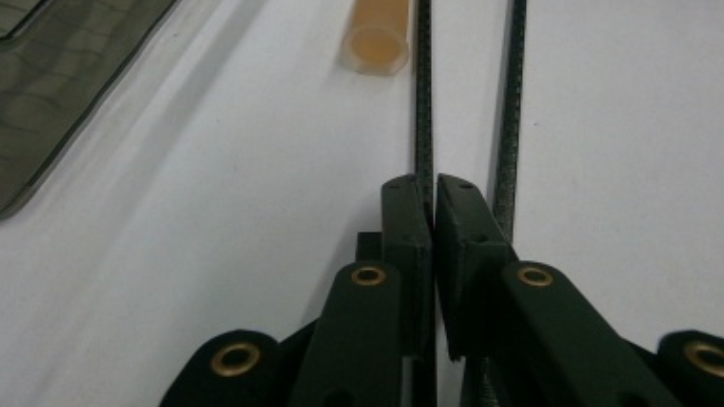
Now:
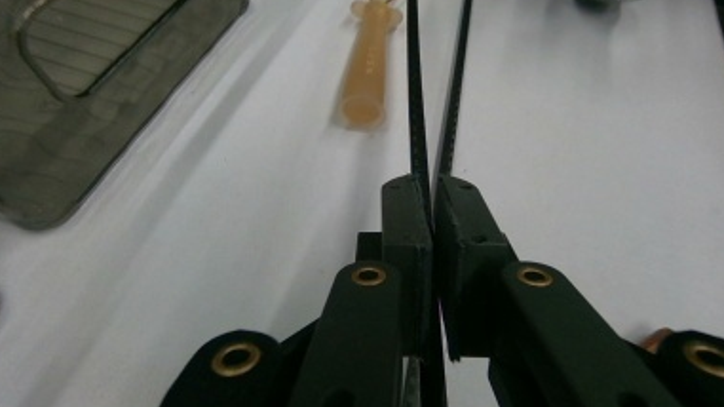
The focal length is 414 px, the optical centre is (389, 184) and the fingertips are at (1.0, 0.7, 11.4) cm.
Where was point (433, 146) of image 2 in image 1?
[491, 95]
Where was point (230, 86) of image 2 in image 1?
[222, 24]
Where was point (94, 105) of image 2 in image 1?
[36, 54]
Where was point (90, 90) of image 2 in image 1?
[16, 31]
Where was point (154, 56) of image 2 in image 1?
out of view
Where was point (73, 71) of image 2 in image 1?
[1, 8]
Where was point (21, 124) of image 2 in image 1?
out of view
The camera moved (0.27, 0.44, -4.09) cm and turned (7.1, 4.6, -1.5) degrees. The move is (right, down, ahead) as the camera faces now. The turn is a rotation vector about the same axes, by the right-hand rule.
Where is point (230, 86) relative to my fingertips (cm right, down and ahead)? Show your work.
Same point in image 1: (222, 24)
Lens distortion: small
Without the rotation = (222, 24) rotated by (-7.1, -4.6, 1.5) degrees = (193, 71)
Shift in x = 193 - 230 = -37 px
Pixels from centre = 193 - 389 = -196 px
Depth = (focal length * move right - pixels from centre * move ahead) / shift = (414 * 0.27 - (-196) * (-4.09)) / (-37) = (111.78 - 801.64) / (-37) = -689.86 / (-37) = 18.6 cm
Right of the camera = (x - centre x) * depth / focal length = (230 - 389) * 18.6 / 414 = -7.1 cm
Down from the camera = (y - centre y) * depth / focal length = (86 - 184) * 18.6 / 414 = -4.4 cm
Offset = (right, down, depth) - fingertips = (-7.1, -4.4, 18.6) - (1.0, 0.7, 11.4) = (-8.1, -5.1, 7.2) cm
Is that point where the fingertips would close? no
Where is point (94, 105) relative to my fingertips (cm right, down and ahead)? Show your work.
Same point in image 1: (36, 54)
Lens distortion: small
Without the rotation = (36, 54) rotated by (-7.1, -4.6, 1.5) degrees = (-9, 91)
Shift in x = -9 - 94 = -103 px
Pixels from centre = -9 - 389 = -398 px
Depth = (focal length * move right - pixels from centre * move ahead) / shift = (414 * 0.27 - (-398) * (-4.09)) / (-103) = (111.78 - 1627.82) / (-103) = -1516.04 / (-103) = 14.7 cm
Right of the camera ≈ -10.6 cm
Down from the camera ≈ -2.9 cm
Offset = (right, down, depth) - fingertips = (-10.6, -2.9, 14.7) - (1.0, 0.7, 11.4) = (-11.6, -3.6, 3.3) cm
Is that point where the fingertips would close? no
